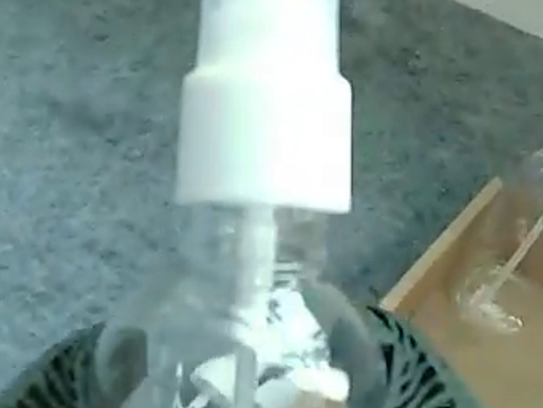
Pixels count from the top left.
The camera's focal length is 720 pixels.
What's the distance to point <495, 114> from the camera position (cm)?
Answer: 37.8cm
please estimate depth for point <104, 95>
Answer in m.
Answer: 0.374m
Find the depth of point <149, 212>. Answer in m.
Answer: 0.334m
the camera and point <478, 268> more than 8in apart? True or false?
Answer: True
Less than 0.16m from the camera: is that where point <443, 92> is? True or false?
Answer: False
